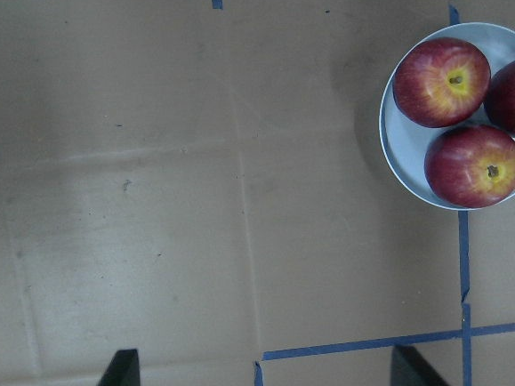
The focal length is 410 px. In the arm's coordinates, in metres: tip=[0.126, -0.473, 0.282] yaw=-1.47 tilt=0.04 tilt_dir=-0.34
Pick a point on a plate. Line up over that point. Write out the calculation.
Plate: at (405, 140)
Where the gripper would land: (241, 244)
Offset right in the image ≈ 0.167 m
Offset up in the image ≈ 0.106 m
Image right, in the arm's axes = (cos(yaw), sin(yaw)) = (cos(-1.47), sin(-1.47)) = (0.101, -0.995)
Image up, in the arm's axes = (-sin(yaw), cos(yaw)) = (0.995, 0.101)
Move = offset right × image right + offset up × image up = 0.167 × (0.101, -0.995) + 0.106 × (0.995, 0.101) = (0.122, -0.155) m
Goal = tip + move = (0.126, -0.473) + (0.122, -0.155) = (0.248, -0.628) m
Length of the move = √(0.122² + (-0.155)²) = 0.197 m
Already lined up (within 0.02 m)? 0.197 ≥ 0.02, so no
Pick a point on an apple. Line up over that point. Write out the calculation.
Apple: at (442, 78)
Where the gripper would land: (241, 244)
Offset right in the image ≈ 0.171 m
Offset up in the image ≈ 0.152 m
Image right, in the arm's axes = (cos(yaw), sin(yaw)) = (cos(-1.47), sin(-1.47)) = (0.101, -0.995)
Image up, in the arm's axes = (-sin(yaw), cos(yaw)) = (0.995, 0.101)
Move = offset right × image right + offset up × image up = 0.171 × (0.101, -0.995) + 0.152 × (0.995, 0.101) = (0.169, -0.155) m
Goal = tip + move = (0.126, -0.473) + (0.169, -0.155) = (0.295, -0.628) m
Length of the move = √(0.169² + (-0.155)²) = 0.229 m
Already lined up (within 0.02 m)? 0.229 ≥ 0.02, so no
